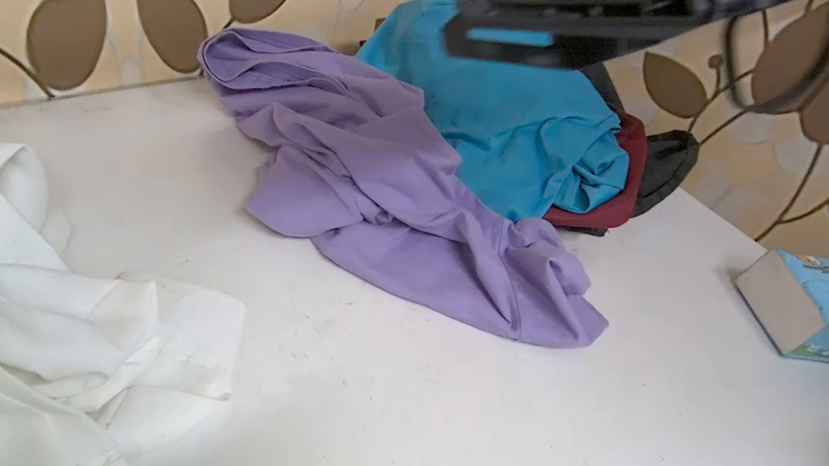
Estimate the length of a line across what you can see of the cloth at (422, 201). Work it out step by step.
Physical span ≈ 41.6 cm
Edge pixels: (214, 88), (585, 290)
Span in pixels = √((585 − 214)² + (290 − 88)²) = 422 px
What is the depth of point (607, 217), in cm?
49.7
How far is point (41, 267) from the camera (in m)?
0.28
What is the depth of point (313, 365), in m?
0.35
